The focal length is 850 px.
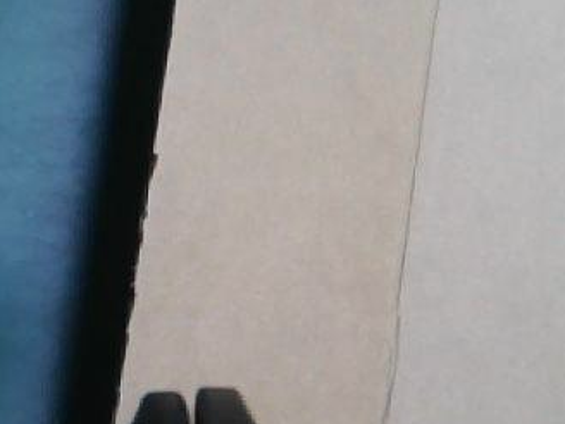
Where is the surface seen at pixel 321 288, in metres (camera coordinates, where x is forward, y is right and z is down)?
(0.262, 0.012, 0.023)

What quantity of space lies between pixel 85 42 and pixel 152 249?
0.060 metres

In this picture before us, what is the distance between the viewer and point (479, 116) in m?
0.291

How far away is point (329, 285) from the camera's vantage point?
26.4 cm

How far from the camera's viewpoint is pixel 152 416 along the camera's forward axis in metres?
0.105

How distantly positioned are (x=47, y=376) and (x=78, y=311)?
19mm

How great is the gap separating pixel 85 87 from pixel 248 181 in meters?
0.055

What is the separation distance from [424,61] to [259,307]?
3.77 inches

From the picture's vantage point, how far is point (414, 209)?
28.0 centimetres

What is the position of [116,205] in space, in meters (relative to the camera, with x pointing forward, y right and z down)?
(0.231, -0.046, -0.002)

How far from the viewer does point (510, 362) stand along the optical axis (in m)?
0.298

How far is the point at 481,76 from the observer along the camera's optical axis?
0.955ft

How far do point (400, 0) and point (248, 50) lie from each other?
2.19 inches

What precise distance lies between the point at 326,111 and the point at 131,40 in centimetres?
6.4

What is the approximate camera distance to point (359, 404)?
26.9cm

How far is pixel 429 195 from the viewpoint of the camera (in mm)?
282

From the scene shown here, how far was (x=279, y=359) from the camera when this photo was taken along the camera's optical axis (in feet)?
0.838

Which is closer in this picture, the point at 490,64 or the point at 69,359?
the point at 69,359

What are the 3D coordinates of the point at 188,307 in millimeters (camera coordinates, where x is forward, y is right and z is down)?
(241, -27, 27)
